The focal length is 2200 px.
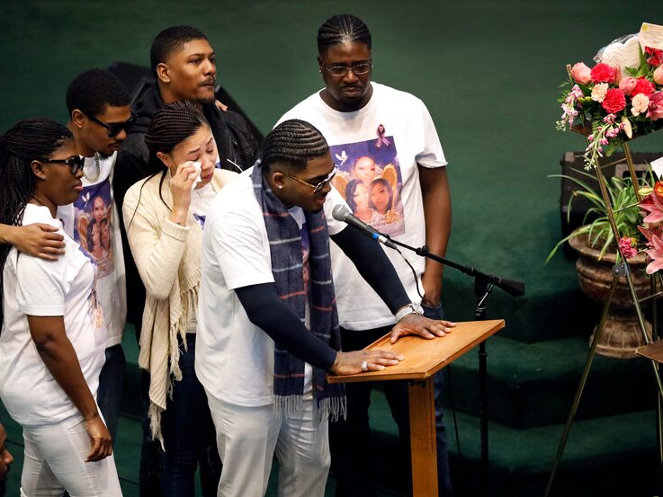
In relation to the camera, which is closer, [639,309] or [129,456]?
[639,309]

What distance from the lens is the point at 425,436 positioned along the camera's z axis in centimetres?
615

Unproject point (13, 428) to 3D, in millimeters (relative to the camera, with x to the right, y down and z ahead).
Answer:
(-1420, 805, 9839)

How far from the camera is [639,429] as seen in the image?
8.93m

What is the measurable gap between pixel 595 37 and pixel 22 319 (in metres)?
8.28

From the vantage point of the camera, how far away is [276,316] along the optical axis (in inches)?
226

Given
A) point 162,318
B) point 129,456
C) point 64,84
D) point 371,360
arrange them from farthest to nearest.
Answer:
point 64,84 > point 129,456 > point 162,318 > point 371,360

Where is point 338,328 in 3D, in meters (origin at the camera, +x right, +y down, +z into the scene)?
(0.02, 0.23, 6.45)

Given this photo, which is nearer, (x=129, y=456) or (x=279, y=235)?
(x=279, y=235)

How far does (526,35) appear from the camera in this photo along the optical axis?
1450cm

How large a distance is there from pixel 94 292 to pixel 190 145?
0.54 meters

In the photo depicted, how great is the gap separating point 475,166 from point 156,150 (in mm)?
4935

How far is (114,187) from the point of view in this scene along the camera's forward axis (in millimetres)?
7146

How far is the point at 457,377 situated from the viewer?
9158mm

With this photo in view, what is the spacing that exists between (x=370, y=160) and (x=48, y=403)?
1515 mm

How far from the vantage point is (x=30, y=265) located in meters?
5.92

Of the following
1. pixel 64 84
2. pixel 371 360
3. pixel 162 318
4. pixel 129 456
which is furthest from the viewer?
pixel 64 84

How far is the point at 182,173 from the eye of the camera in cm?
654

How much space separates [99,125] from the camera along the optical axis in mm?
6822

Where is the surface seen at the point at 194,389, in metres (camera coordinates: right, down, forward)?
(-0.43, 0.44, 6.92)

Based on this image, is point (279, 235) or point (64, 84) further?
point (64, 84)

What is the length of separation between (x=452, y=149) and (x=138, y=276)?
16.4 ft

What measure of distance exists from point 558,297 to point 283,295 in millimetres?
3451
